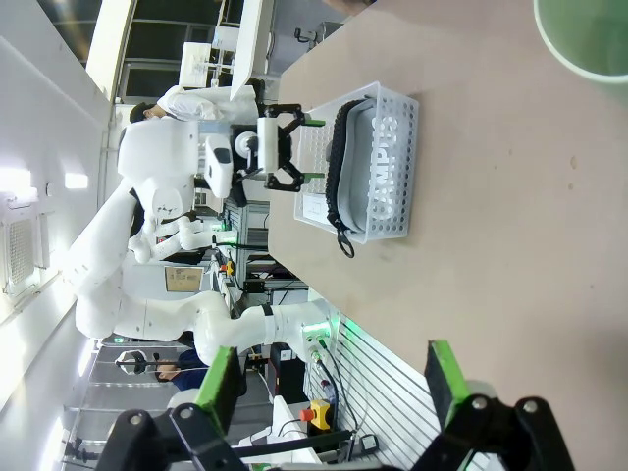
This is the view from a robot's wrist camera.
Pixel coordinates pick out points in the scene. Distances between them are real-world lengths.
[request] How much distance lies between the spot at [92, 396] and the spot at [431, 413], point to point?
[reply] 4215 millimeters
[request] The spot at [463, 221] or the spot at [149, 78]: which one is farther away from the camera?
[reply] the spot at [149, 78]
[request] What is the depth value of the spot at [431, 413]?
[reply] 611 millimeters
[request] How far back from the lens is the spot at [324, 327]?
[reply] 996 millimeters
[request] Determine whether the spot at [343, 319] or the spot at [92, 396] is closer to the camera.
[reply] the spot at [343, 319]
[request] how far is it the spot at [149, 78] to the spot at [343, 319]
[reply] 6054 millimeters
